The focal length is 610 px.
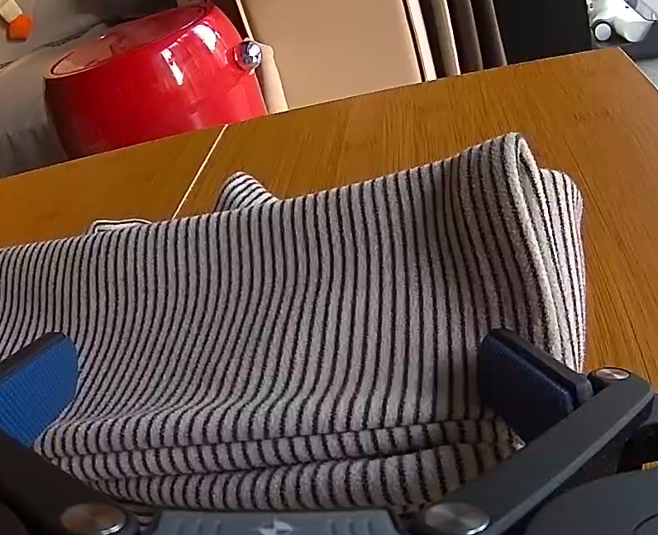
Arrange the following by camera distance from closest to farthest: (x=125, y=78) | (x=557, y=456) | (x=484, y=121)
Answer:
(x=557, y=456) → (x=484, y=121) → (x=125, y=78)

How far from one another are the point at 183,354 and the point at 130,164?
0.848 feet

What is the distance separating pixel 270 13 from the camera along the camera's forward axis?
31.39 inches

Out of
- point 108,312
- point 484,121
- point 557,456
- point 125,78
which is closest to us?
point 557,456

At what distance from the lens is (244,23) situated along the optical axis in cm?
81.8

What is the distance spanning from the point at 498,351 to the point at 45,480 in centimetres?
9.1

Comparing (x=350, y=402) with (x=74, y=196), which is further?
(x=74, y=196)

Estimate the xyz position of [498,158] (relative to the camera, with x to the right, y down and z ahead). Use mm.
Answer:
(46, -28, 160)

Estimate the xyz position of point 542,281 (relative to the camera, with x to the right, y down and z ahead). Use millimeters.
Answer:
(54, 4, 150)

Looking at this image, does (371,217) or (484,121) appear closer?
(371,217)

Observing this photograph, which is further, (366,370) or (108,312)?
(108,312)

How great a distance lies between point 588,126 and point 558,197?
0.475 ft

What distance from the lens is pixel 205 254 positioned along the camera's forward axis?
0.204 m

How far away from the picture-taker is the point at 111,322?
201 millimetres

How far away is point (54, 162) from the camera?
0.992m

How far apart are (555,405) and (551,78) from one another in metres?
0.287

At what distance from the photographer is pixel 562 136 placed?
0.931 ft

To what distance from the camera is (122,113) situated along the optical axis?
622 mm

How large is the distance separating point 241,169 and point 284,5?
528 millimetres

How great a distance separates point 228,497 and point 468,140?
21.9 cm

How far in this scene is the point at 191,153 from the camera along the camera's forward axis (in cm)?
39.1

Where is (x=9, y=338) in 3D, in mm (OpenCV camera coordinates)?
(-120, 30, 212)

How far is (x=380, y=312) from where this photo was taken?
17.1 cm
